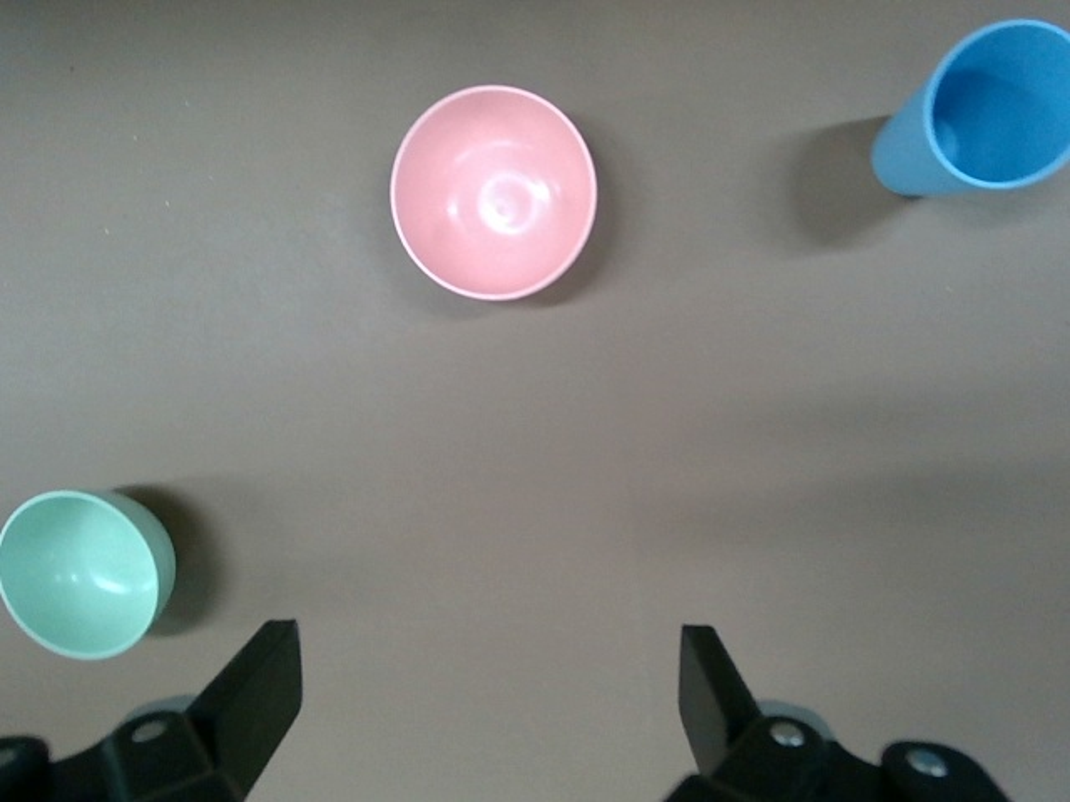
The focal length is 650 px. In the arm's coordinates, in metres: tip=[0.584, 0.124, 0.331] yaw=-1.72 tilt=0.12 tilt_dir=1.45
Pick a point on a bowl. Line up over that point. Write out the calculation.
Bowl: pixel (492, 182)
Going straight down, the gripper lands at: (574, 429)
Error right in the picture ~ -0.057 m
Error up in the picture ~ 0.182 m
Picture right, in the arm's axes = (cos(yaw), sin(yaw)) = (cos(-1.72), sin(-1.72)) = (-0.149, -0.989)
Picture up, in the arm's axes = (-sin(yaw), cos(yaw)) = (0.989, -0.149)
Move = error right * picture right + error up * picture up = -0.057 * (-0.149, -0.989) + 0.182 * (0.989, -0.149) = (0.188, 0.029) m
Target = tip + move = (0.584, 0.124) + (0.188, 0.029) = (0.772, 0.153) m
Length of the move = sqrt(0.188**2 + 0.029**2) = 0.190 m
Lined up to begin with (within 0.02 m)? 0.190 >= 0.02, so no
